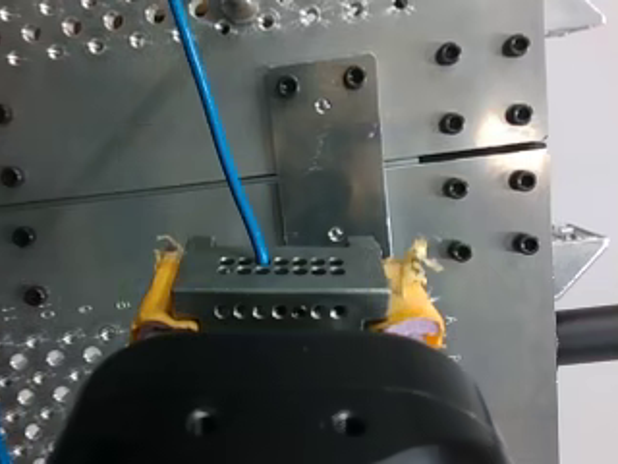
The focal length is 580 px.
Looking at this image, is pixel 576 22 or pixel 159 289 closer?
pixel 159 289

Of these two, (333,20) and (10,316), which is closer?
(333,20)

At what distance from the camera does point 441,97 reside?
272 millimetres

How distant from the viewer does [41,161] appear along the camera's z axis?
280 millimetres

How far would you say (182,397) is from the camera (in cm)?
7.6

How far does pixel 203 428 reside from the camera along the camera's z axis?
0.243 feet

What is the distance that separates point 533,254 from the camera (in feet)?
0.926

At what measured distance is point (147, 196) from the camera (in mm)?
282

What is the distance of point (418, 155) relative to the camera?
0.909ft

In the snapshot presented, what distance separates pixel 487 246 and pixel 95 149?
196 mm

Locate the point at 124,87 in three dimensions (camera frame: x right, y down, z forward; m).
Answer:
(-0.088, -0.069, 0.274)

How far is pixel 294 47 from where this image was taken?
0.268m

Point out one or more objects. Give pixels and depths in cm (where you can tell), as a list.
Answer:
- connector (277,285): 11.8 cm
- blue cable (221,136)

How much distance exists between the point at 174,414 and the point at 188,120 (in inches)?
8.67

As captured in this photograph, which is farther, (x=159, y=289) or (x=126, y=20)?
(x=126, y=20)

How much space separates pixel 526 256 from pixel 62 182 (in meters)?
0.229

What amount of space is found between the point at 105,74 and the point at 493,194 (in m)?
0.193

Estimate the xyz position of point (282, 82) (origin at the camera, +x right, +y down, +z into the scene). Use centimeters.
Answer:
(-1.2, -6.9, 26.7)
